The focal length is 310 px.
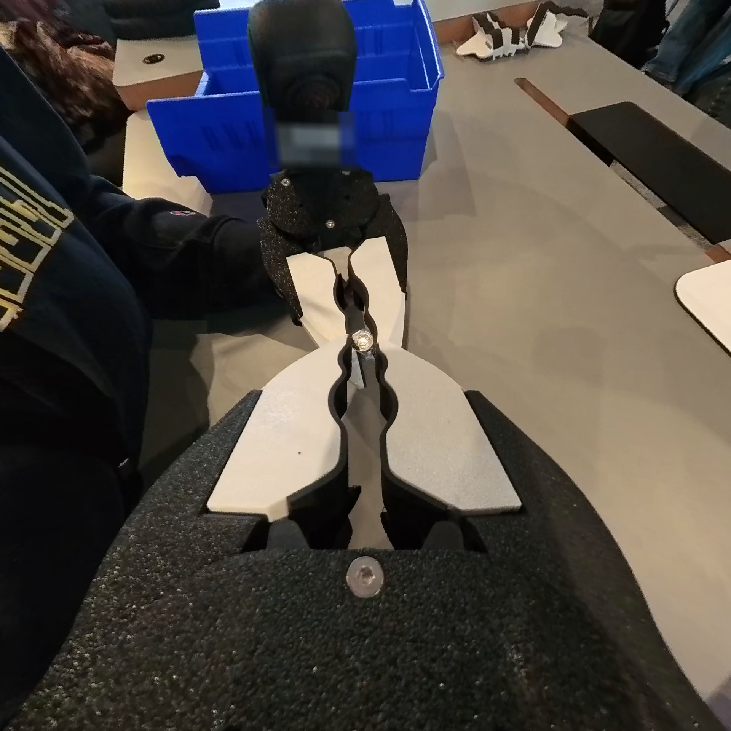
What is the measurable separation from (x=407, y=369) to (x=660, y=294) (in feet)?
1.063

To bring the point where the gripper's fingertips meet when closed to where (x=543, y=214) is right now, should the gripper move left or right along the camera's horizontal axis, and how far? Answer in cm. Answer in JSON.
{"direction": "right", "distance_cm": 19.7}

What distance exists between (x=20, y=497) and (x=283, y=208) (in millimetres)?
192

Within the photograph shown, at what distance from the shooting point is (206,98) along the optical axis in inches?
11.22

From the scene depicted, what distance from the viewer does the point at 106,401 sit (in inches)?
6.97

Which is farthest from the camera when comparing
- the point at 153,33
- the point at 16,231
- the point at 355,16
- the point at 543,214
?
the point at 153,33

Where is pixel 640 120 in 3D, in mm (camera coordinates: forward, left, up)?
(405, -363, 324)

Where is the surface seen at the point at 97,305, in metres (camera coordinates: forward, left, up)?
(0.191, 0.167, 0.037)

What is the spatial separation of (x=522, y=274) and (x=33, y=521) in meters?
0.378

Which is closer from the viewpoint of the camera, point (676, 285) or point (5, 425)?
point (5, 425)

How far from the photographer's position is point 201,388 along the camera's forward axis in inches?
10.57

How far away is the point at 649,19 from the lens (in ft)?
5.152

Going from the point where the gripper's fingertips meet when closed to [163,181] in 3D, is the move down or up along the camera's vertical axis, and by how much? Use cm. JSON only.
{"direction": "up", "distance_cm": 23.1}

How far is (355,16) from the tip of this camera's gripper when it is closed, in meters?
0.488

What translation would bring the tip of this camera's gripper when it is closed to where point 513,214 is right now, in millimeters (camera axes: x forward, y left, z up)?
(199, -165, 158)

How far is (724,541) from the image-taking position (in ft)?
0.655

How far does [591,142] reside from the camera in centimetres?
40.3

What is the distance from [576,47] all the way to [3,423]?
0.826 m

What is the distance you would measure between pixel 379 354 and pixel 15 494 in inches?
6.37

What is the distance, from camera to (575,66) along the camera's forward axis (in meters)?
0.476

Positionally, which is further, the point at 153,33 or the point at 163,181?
the point at 153,33

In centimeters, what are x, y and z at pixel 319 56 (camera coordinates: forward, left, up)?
(12.5, 1.9, 12.6)

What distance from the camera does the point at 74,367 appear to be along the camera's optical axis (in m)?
0.163

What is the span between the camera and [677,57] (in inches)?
57.41

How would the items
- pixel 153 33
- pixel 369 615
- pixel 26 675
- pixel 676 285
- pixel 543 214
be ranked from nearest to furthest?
pixel 369 615
pixel 26 675
pixel 676 285
pixel 543 214
pixel 153 33

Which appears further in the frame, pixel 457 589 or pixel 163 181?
pixel 163 181

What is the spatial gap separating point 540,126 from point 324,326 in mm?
458
